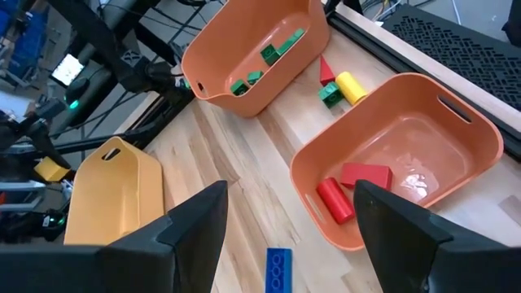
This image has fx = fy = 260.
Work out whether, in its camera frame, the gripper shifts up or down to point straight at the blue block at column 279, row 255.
Down

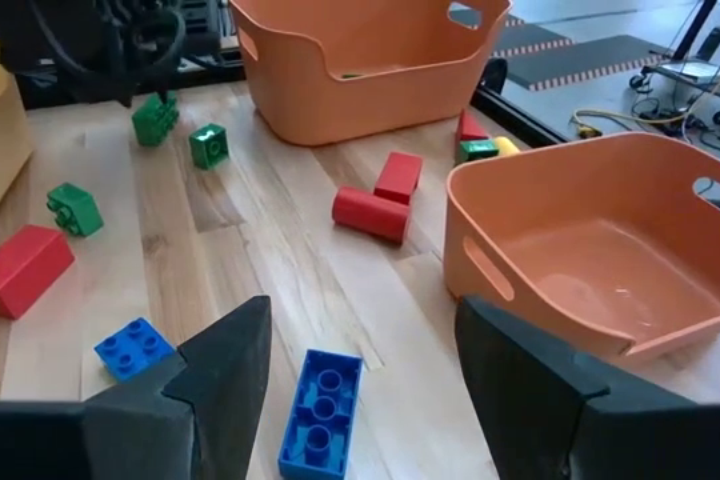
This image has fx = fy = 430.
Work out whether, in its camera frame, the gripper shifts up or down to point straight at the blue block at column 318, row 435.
Down

